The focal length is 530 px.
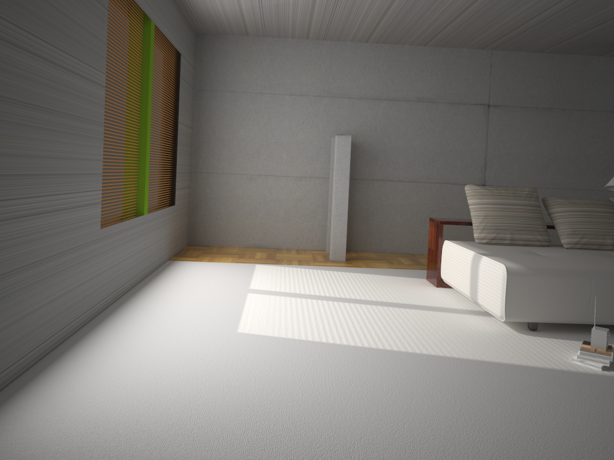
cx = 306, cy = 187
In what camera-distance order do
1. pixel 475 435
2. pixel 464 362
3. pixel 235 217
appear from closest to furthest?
1. pixel 475 435
2. pixel 464 362
3. pixel 235 217

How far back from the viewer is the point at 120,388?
9.04 feet

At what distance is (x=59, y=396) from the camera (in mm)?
2626

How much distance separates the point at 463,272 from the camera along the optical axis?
194 inches

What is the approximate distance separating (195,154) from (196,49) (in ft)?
5.08

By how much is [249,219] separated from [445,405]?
18.0 feet

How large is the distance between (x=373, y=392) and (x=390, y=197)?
5332 mm

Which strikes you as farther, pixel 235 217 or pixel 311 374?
pixel 235 217

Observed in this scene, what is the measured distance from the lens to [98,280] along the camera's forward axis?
4.03 m

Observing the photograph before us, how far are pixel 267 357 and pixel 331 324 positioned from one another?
90cm

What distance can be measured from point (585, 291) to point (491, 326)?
2.47ft

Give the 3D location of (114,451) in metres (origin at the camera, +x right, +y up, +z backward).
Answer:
(-0.78, -1.07, -2.15)

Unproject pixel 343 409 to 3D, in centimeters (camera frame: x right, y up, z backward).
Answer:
(18, -110, -262)

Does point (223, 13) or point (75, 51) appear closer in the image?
point (75, 51)

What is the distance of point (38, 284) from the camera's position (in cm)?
301

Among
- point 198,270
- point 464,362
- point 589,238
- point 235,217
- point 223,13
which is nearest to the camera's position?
point 464,362

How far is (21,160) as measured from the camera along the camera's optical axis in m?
2.76

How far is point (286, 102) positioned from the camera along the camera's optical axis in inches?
311

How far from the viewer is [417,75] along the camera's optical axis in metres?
7.98

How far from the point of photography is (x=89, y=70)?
3.64 metres

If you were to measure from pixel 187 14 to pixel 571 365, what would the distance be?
19.1ft

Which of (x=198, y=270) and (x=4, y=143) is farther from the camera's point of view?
(x=198, y=270)

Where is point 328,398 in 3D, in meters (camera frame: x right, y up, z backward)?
(0.11, -1.10, -2.75)
